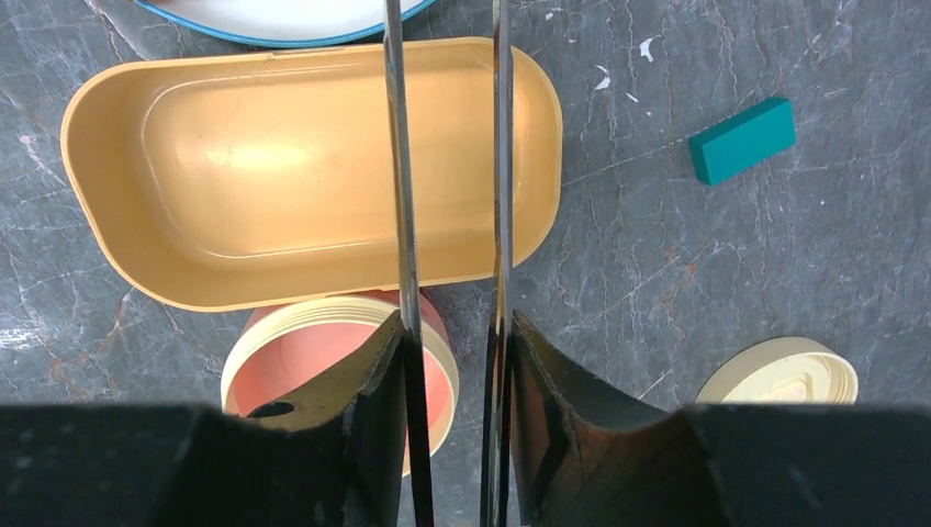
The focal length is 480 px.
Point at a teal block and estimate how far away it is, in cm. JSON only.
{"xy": [744, 139], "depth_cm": 24.3}
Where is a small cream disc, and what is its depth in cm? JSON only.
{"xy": [782, 376], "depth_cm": 33.2}
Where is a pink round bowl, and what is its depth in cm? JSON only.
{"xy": [302, 362], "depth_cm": 27.4}
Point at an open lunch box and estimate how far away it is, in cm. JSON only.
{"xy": [264, 165], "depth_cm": 22.0}
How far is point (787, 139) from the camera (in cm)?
24.7
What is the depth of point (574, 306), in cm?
29.0
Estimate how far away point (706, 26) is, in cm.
22.8
